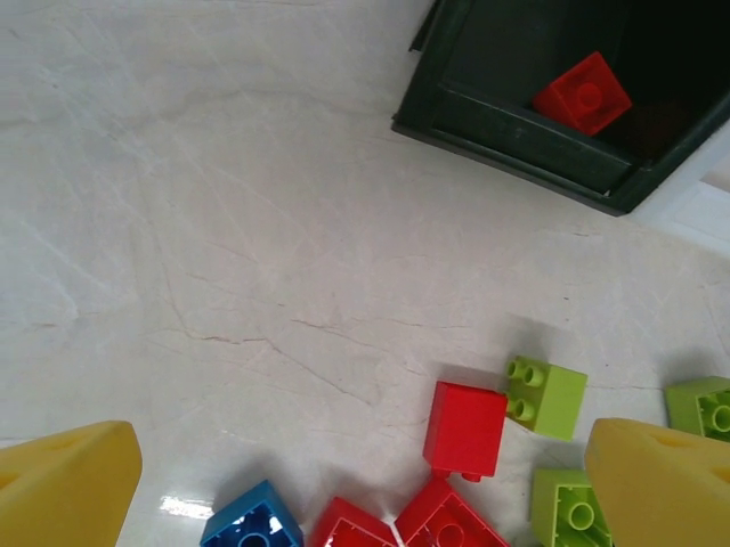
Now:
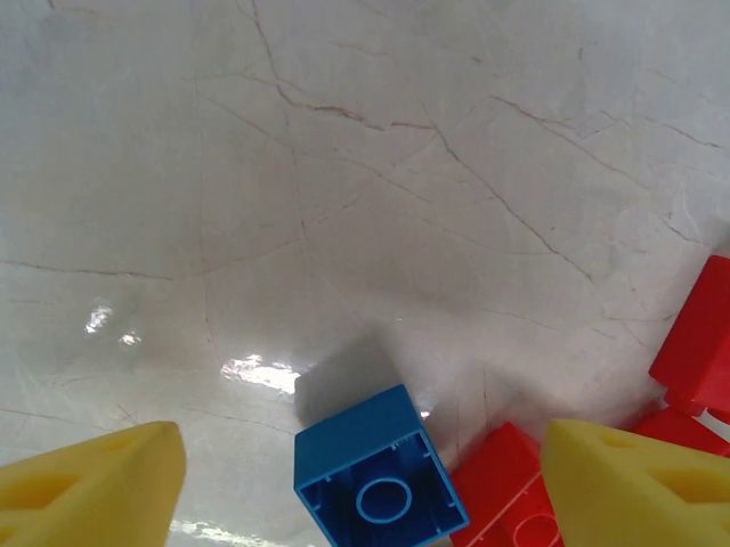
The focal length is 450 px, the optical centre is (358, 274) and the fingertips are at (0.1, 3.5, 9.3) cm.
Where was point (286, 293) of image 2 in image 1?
[198, 434]
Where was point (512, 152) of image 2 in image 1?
[308, 344]
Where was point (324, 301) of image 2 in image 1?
[219, 436]
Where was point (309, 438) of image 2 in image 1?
[213, 517]
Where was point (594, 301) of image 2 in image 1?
[375, 416]
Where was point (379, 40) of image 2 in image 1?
[231, 304]
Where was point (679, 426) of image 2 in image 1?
[438, 486]
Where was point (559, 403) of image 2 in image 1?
[371, 481]
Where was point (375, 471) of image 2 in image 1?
[247, 529]
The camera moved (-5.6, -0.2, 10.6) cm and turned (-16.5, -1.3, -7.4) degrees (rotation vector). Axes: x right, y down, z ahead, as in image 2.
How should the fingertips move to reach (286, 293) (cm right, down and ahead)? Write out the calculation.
Same point in image 1: (198, 434)
Lens distortion: small
With the camera's turn undone = (198, 434) rotated by (16.5, 1.3, 7.4) degrees = (207, 278)
Parallax in x = 207 - 286 = -79 px
Pixels from centre = 207 - 358 = -151 px
Depth = (focal length · move right - pixels from centre · move ahead) / parallax = (450 · (-5.6) - (-151) · 10.6) / (-79) = (-2520 - (-1600.6)) / (-79) = -919.4 / (-79) = 11.6 cm
Right of the camera = (x - centre x) · depth / focal length = (286 - 358) · 11.6 / 450 = -1.9 cm
Down from the camera = (y - centre y) · depth / focal length = (293 - 274) · 11.6 / 450 = 0.5 cm
Offset = (right, down, depth) - fingertips = (-1.9, 0.5, 11.6) - (0.1, 3.5, 9.3) = (-2.0, -3.0, 2.3) cm
Between the fingers? no
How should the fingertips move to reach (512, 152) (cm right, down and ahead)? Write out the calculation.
Same point in image 1: (308, 344)
Lens distortion: small
With the camera's turn undone = (308, 344) rotated by (16.5, 1.3, 7.4) degrees = (318, 207)
Parallax in x = 318 - 512 = -194 px
Pixels from centre = 318 - 358 = -40 px
Depth = (focal length · move right - pixels from centre · move ahead) / parallax = (450 · (-5.6) - (-40) · 10.6) / (-194) = (-2520 - (-424)) / (-194) = -2096 / (-194) = 10.8 cm
Right of the camera = (x - centre x) · depth / focal length = (512 - 358) · 10.8 / 450 = 3.7 cm
Down from the camera = (y - centre y) · depth / focal length = (152 - 274) · 10.8 / 450 = -2.9 cm
Offset = (right, down, depth) - fingertips = (3.7, -2.9, 10.8) - (0.1, 3.5, 9.3) = (3.6, -6.4, 1.5) cm
Between the fingers? no
